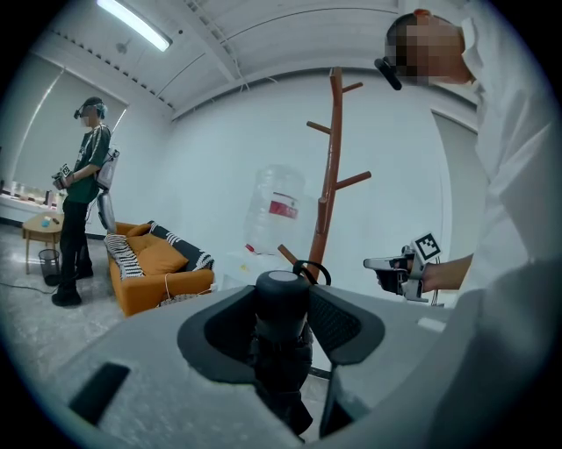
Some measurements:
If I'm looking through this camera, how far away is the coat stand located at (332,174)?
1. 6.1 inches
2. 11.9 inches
2.
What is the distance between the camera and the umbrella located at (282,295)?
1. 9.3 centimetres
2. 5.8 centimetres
1.
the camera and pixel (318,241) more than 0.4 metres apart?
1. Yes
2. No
2.
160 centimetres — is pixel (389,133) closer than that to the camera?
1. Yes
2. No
1.
